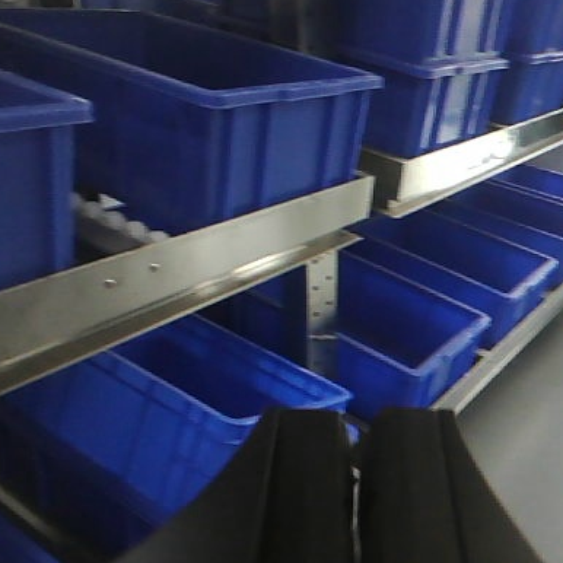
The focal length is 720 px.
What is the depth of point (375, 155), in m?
1.194
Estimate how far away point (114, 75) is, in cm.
78.9
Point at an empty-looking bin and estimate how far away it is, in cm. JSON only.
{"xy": [118, 439], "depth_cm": 96.0}
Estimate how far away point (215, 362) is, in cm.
124.7
